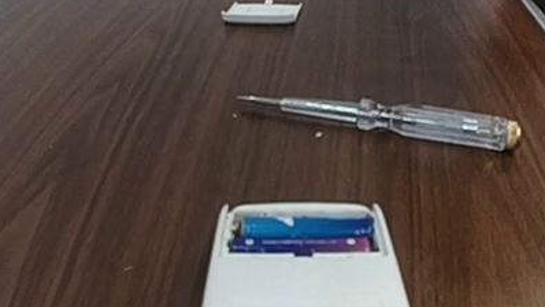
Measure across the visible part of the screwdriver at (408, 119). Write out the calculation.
Actual size ≈ 12.9 cm
Opposite edges: (247, 95), (521, 137)
Size in the image = √((521 − 247)² + (137 − 95)²) = 277 px
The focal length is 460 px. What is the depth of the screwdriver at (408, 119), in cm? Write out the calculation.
Distance = focal length × actual size ÷ size in the image = 460 × 12.9 ÷ 277 = 21.4 cm
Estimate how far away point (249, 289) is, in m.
0.106
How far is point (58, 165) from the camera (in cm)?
19.3
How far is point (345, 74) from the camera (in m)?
0.240
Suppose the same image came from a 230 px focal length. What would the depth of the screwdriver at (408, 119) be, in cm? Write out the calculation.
Distance = focal length × actual size ÷ size in the image = 230 × 12.9 ÷ 277 = 10.7 cm
